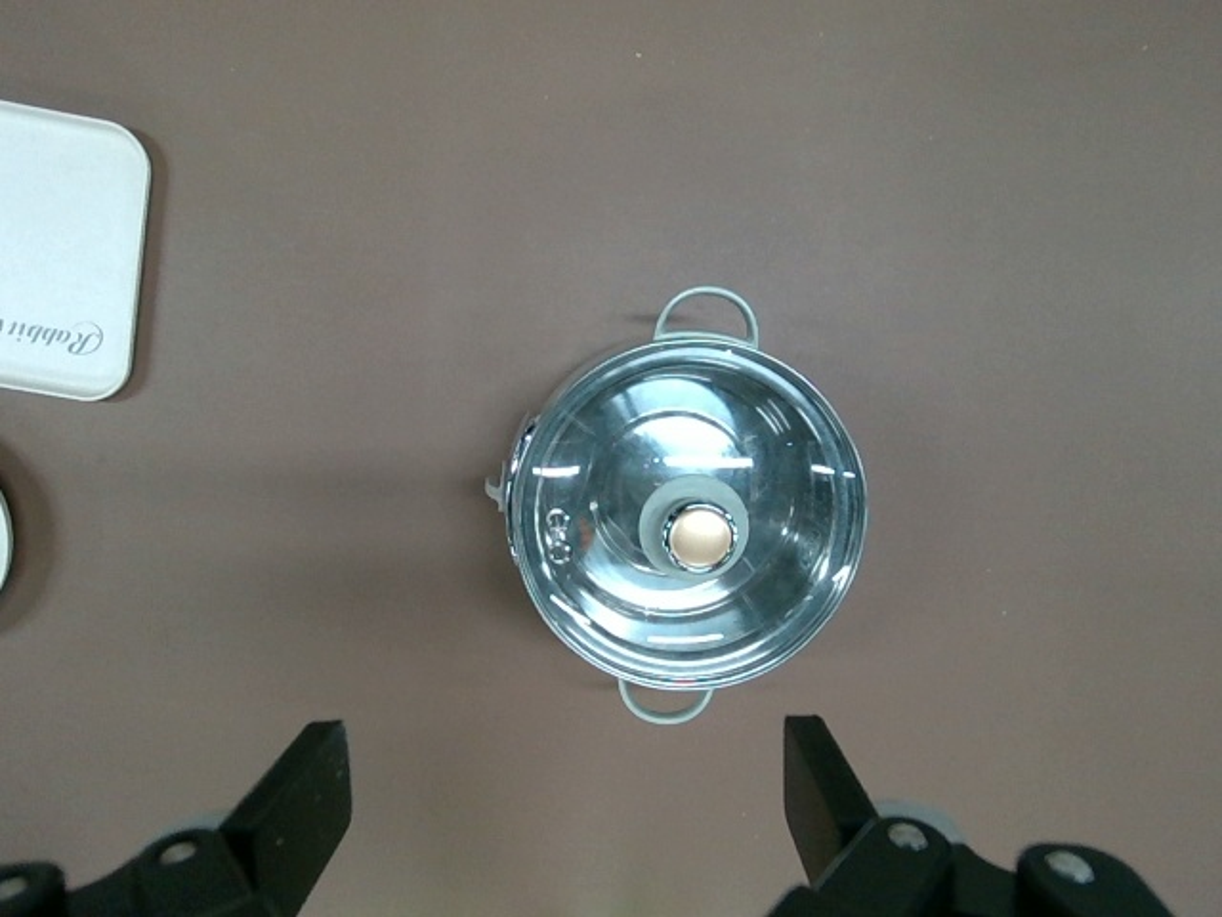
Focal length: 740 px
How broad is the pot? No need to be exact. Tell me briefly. About 24 centimeters across.
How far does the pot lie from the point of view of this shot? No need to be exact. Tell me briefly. 46 centimeters.
